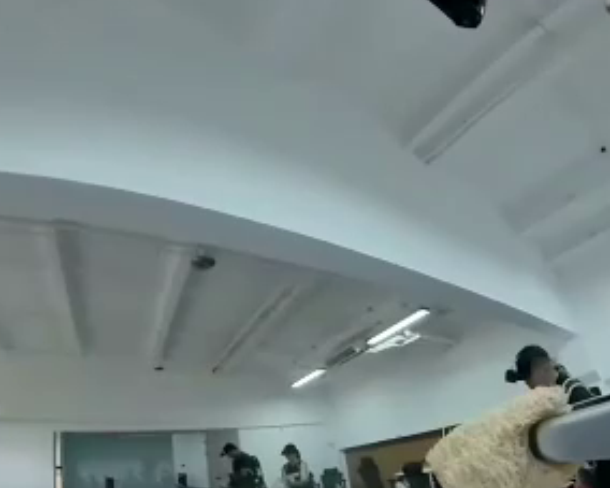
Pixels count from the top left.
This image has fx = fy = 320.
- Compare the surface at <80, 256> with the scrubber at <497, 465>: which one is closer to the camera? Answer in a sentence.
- Of the surface at <80, 256> and the scrubber at <497, 465>, the shallower in depth is the scrubber at <497, 465>.
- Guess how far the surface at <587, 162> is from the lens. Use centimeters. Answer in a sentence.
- In camera coordinates, the surface at <587, 162> has a depth of 288.5 cm.
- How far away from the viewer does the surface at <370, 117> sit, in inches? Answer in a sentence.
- Relative to the camera, the surface at <370, 117> sits at a depth of 105.4 in.
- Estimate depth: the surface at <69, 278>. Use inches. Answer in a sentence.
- The surface at <69, 278> lies at roughly 155.5 in from the camera.
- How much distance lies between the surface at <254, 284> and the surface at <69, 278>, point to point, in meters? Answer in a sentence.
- The Euclidean distance from the surface at <254, 284> to the surface at <69, 278> measures 2.502 m.
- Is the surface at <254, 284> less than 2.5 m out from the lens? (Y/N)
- N
